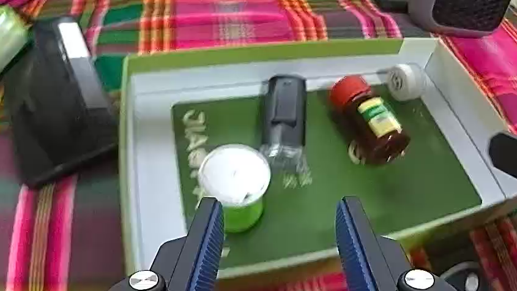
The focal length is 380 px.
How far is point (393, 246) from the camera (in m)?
0.090
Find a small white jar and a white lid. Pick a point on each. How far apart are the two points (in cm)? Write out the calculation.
Small white jar: pixel (407, 81), depth ≈ 26.1 cm
White lid: pixel (235, 178), depth ≈ 17.8 cm
Gap across the image ≈ 12.6 cm
Depth gap = 26.1 - 17.8 = 8.3 cm
Straight-line distance = √(gap across the image² + depth gap²) = √(12.6² + 8.3²) = 15.1 cm
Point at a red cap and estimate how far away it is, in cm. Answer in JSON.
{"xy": [349, 90], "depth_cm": 23.8}
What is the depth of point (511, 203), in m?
0.194
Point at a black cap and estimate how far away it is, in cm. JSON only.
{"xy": [286, 123], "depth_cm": 21.9}
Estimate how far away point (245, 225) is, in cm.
18.8
